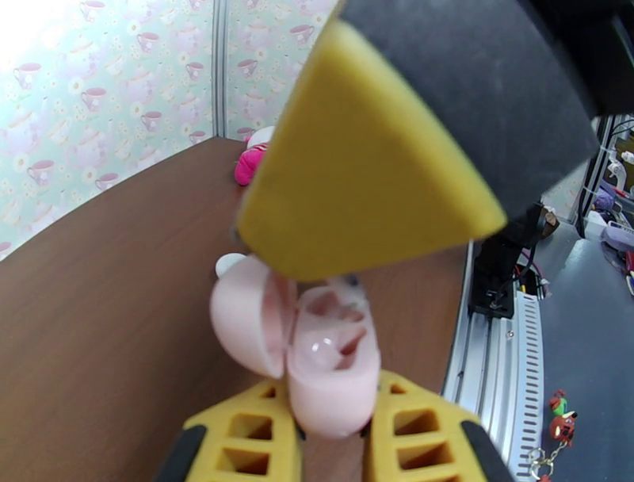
Relative to the camera, is the open pink case @ (325,373) nearer than the point at (529,317)?
Answer:
yep
Tell me the distance between the camera and the glossy pink rounded case @ (325,350).
Answer:
6.5 cm
how far apart the open pink case @ (325,373) and the point at (529,317)
Answer:
44.1 cm
I'd like the distance from the camera to the point at (551,449).
Answer:
21.2 cm
Straight-line distance, the glossy pink rounded case @ (325,350) to the point at (507,325)?
Answer:
40.4 cm
the point at (507,325) further than 20 cm from cam
Answer:
yep
Please estimate how far the point at (551,449) lies from the point at (518,231).
Answer:
27.5 cm
Which lies at the greater depth: the point at (102,392) or the point at (509,299)?
Answer:
the point at (509,299)
